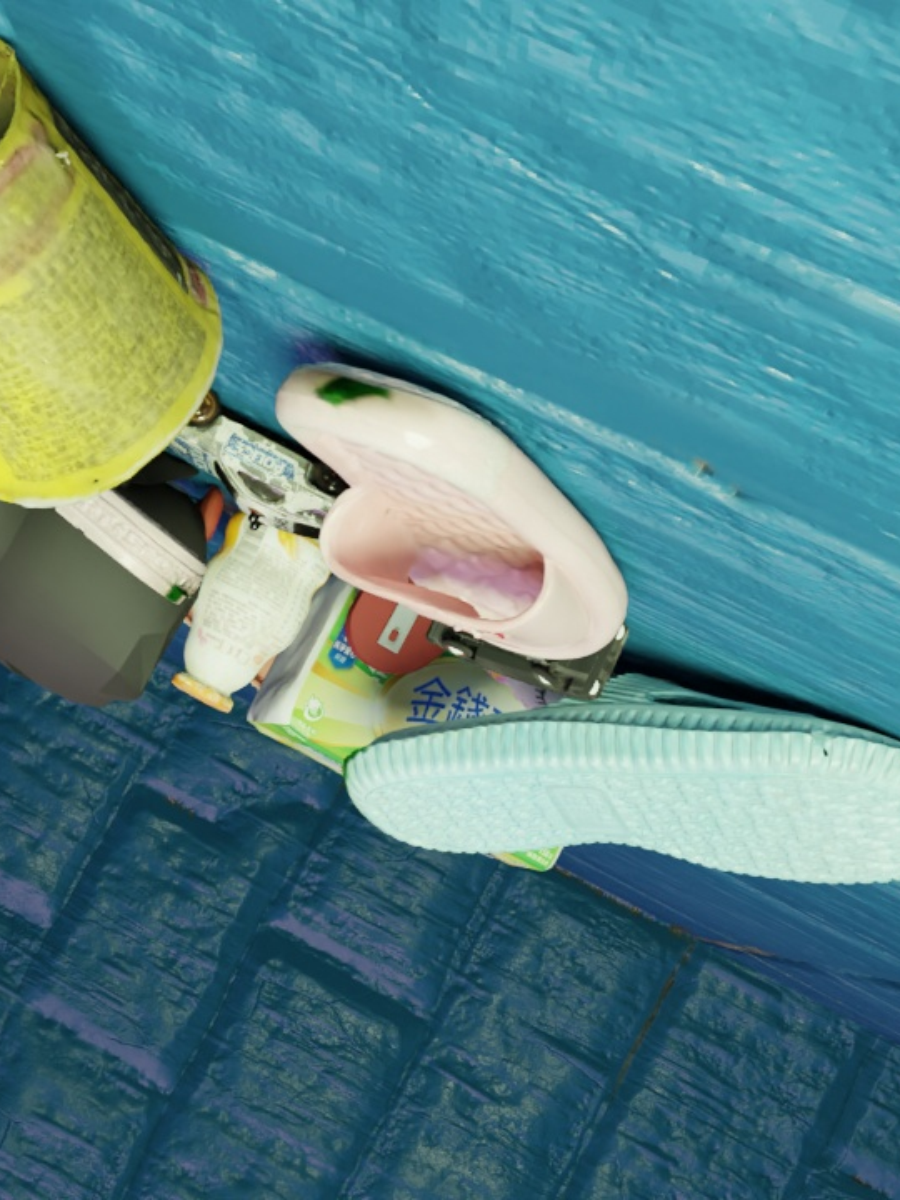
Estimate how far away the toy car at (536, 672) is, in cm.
67.3
